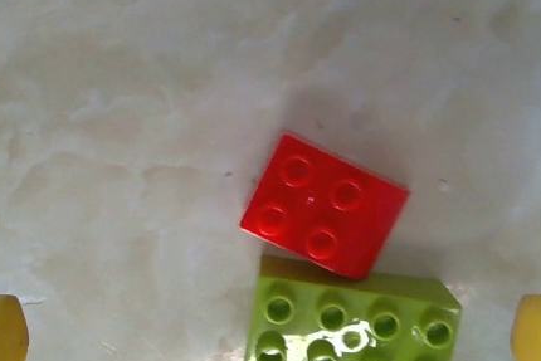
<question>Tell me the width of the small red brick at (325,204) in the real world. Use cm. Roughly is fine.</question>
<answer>Approx. 3 cm.</answer>
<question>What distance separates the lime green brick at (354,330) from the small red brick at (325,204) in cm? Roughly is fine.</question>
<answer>Approx. 4 cm.</answer>
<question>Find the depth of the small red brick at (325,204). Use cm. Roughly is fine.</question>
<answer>Approx. 15 cm.</answer>
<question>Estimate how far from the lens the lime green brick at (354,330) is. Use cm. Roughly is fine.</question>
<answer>Approx. 15 cm.</answer>
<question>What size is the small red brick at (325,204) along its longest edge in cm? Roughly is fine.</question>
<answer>Approx. 4 cm.</answer>
